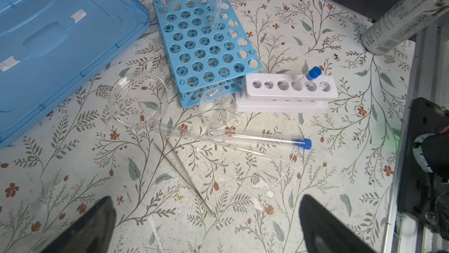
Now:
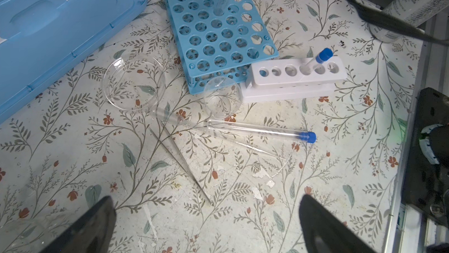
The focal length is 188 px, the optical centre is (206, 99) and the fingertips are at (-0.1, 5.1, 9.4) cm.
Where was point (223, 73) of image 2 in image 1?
[213, 87]
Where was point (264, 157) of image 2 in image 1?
[263, 168]
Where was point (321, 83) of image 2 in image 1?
[314, 100]
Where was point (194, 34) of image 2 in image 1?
[183, 52]
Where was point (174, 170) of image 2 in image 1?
[178, 183]
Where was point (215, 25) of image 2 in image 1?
[203, 42]
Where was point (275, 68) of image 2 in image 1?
[268, 81]
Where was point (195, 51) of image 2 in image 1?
[184, 67]
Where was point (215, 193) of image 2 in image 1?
[217, 204]
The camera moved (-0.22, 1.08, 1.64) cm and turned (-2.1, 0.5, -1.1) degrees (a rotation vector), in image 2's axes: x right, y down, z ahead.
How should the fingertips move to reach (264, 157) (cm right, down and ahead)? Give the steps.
Same point in image 1: (263, 168)
Lens distortion: small
Without the rotation = (263, 168) rotated by (2.1, -0.5, 1.1) degrees = (259, 161)
Parallax in x = 259 - 264 = -5 px, too small to triangulate
Depth ≈ 27.3 cm
Right of the camera ≈ 8.5 cm
Down from the camera ≈ 7.8 cm
Offset = (right, down, depth) - fingertips = (8.5, 7.8, 27.3) - (-0.1, 5.1, 9.4) = (8.6, 2.7, 17.9) cm
Between the fingers? no
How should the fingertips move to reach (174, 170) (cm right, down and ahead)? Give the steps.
Same point in image 1: (178, 183)
Lens distortion: small
Without the rotation = (178, 183) rotated by (2.1, -0.5, 1.1) degrees = (175, 174)
Parallax in y = 174 - 170 = 4 px, too small to triangulate
Depth ≈ 25.7 cm
Right of the camera ≈ -4.3 cm
Down from the camera ≈ 9.1 cm
Offset = (right, down, depth) - fingertips = (-4.3, 9.1, 25.7) - (-0.1, 5.1, 9.4) = (-4.2, 4.0, 16.3) cm
Between the fingers? no
